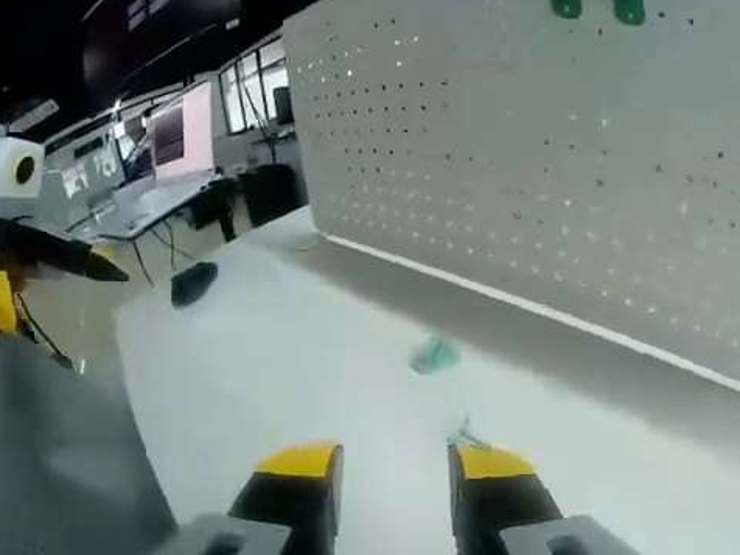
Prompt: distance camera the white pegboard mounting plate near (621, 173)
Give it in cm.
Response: Approx. 20.0 centimetres

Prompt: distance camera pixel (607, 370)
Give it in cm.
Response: Approx. 23.8 centimetres

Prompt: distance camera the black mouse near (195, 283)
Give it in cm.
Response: Approx. 46.8 centimetres

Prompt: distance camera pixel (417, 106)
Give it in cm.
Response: Approx. 31.2 centimetres

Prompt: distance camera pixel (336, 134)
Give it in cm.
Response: Approx. 41.8 centimetres

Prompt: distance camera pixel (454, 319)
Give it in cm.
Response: Approx. 33.8 centimetres

